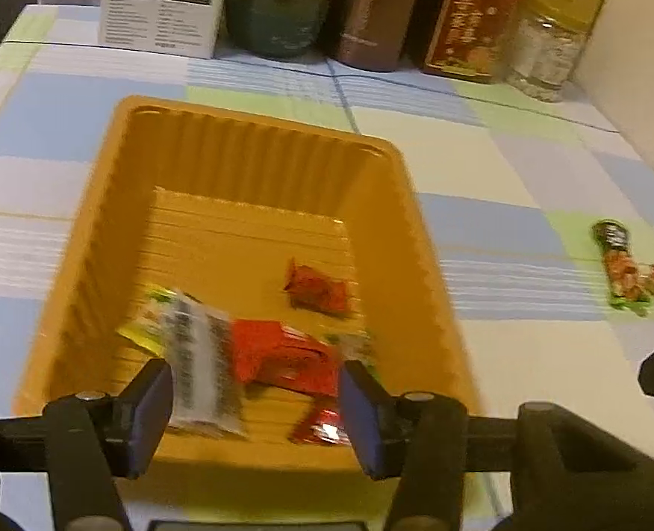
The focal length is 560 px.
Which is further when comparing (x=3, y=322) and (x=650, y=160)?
(x=650, y=160)

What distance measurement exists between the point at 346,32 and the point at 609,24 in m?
0.465

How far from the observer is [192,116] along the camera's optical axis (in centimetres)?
37.9

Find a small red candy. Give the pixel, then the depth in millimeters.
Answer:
(318, 287), 360 millimeters

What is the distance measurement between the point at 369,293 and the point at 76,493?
319 millimetres

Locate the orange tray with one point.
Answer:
[430,242]

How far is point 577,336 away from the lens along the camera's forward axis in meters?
0.414

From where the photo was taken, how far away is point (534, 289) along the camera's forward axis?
1.449 feet

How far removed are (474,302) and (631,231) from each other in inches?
11.06

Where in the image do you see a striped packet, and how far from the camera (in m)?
(198,361), 0.277 m

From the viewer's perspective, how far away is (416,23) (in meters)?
0.690

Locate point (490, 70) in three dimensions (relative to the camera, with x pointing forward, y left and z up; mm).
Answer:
(711, -230, 261)

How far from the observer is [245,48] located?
2.030 ft

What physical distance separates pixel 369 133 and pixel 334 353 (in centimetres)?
29.3

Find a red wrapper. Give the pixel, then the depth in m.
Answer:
(281, 354), 0.301 m

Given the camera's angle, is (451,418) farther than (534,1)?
No

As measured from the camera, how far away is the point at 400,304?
1.121 ft

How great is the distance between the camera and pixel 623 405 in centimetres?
37.2

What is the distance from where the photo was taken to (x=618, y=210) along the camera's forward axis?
1.906 ft

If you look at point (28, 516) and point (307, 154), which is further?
point (307, 154)

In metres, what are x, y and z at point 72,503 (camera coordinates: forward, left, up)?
(0.064, 0.033, -0.032)
